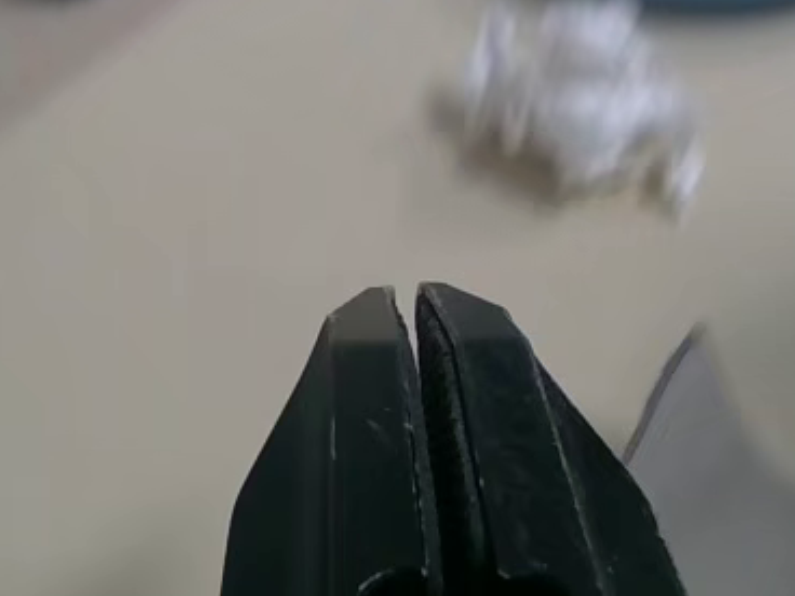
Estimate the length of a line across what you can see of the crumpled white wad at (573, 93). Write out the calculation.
True size ≈ 7.4 cm
Opposite edges: (458, 76), (693, 111)
Size in pixels = √((693 − 458)² + (111 − 76)²) = 238 px
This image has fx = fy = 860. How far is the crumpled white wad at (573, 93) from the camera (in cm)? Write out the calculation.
Distance from the camera = focal length × true size / size in pixels = 860 × 7.4 / 238 = 26.7 cm
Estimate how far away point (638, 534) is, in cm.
6.2
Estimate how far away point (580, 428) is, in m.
0.070
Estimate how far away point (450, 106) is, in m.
0.303
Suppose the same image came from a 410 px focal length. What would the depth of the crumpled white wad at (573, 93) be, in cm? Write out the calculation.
Distance from the camera = focal length × true size / size in pixels = 410 × 7.4 / 238 = 12.7 cm
